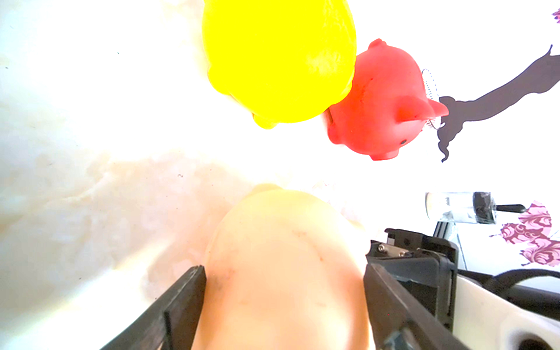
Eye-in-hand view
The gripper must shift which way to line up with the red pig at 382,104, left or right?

right

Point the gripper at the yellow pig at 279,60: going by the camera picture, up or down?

up

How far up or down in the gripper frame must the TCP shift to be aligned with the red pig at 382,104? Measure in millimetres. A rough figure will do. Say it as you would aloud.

fifty-three millimetres up

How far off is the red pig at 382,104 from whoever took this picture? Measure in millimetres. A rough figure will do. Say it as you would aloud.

one hundred ninety-seven millimetres

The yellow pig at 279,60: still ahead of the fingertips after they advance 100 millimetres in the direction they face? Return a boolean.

false

